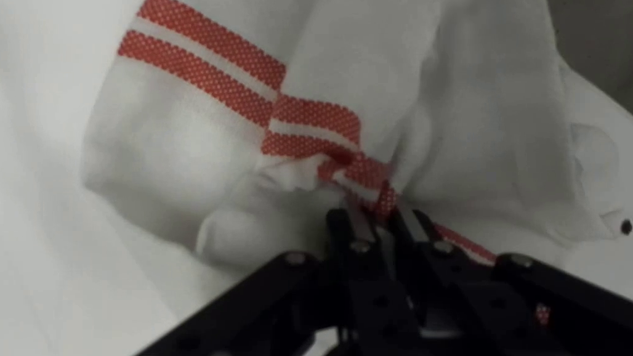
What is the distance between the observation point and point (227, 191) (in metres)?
0.159

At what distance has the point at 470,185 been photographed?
0.552 ft

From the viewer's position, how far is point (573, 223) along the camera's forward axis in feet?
0.572

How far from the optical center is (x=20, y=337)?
0.190 meters

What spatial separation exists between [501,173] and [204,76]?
0.363ft

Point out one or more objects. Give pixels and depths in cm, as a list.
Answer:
- held towel [184,134]: 15.1 cm

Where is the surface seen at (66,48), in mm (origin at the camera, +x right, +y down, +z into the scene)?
(-87, -45, 153)

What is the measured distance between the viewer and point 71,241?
0.179 m

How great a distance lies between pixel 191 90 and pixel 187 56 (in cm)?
1.1

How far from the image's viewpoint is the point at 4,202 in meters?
0.169

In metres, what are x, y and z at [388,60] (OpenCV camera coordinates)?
(0.023, -0.038, 0.147)

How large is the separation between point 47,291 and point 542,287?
184 mm

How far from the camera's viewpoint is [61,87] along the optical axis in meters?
0.158

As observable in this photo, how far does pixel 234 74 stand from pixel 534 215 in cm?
12.2

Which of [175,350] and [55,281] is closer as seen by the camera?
[175,350]

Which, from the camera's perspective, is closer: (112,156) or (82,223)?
(112,156)

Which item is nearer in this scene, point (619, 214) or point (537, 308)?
point (537, 308)

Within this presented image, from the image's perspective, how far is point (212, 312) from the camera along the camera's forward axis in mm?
97
